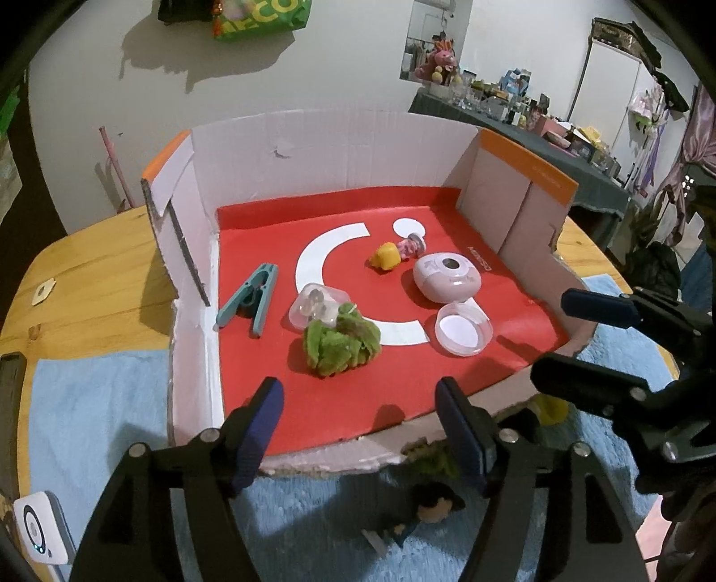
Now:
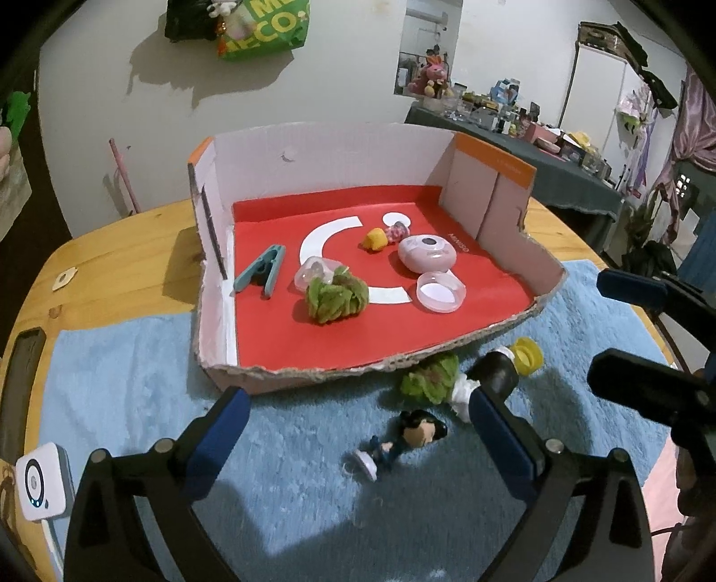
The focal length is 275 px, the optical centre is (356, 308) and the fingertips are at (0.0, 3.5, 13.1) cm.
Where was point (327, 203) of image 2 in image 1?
[329, 207]
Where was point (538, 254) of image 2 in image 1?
[570, 281]
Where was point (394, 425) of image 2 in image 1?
[407, 500]
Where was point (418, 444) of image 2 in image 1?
[433, 520]
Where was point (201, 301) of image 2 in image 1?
[173, 354]
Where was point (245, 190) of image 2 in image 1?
[231, 191]
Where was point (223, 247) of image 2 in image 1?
[203, 269]
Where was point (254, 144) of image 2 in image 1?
[241, 137]
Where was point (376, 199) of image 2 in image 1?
[385, 202]
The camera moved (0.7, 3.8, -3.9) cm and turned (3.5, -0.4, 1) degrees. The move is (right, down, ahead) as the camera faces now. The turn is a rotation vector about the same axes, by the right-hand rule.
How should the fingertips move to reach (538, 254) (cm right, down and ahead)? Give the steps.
Match in image 1: (570, 281)
Lens distortion: too large to triangulate
Depth by eye ~ 21.5 cm
Right of the camera ~ 17.2 cm
Down from the camera ~ -5.2 cm
Offset = (right, down, depth) - fingertips = (17.2, -5.2, 21.5) - (0.0, 3.5, 13.1) = (17.2, -8.7, 8.4) cm
If I closed now, would that point be between the fingertips? no
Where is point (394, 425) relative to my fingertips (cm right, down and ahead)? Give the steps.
Match in image 1: (407, 500)
Lens distortion: too large to triangulate
Depth by eye ~ 15.2 cm
Right of the camera ~ 2.3 cm
Down from the camera ~ 6.9 cm
Offset = (right, down, depth) - fingertips = (2.3, 6.9, 15.2) - (0.0, 3.5, 13.1) = (2.3, 3.4, 2.1) cm
If I closed now, would that point be between the fingertips? no
